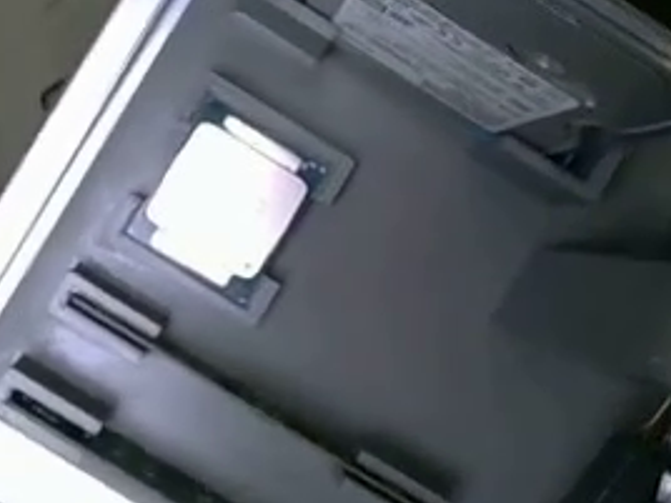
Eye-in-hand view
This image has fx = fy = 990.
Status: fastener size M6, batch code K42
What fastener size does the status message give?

M6

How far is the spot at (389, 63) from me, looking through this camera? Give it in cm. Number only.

30.8

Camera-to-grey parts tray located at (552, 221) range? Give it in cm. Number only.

34.6

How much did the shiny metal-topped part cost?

I can't tell its price from the photo.

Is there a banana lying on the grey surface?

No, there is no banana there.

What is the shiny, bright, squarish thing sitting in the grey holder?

A computer processor

